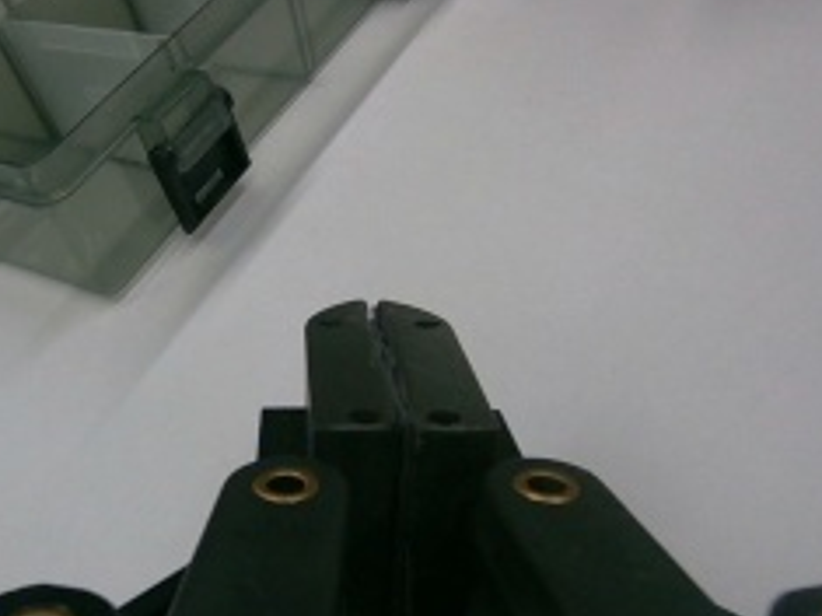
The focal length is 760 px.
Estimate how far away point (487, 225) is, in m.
0.178
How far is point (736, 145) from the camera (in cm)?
17.7
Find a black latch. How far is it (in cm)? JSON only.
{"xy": [190, 131], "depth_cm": 17.6}
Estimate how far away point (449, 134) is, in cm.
20.1
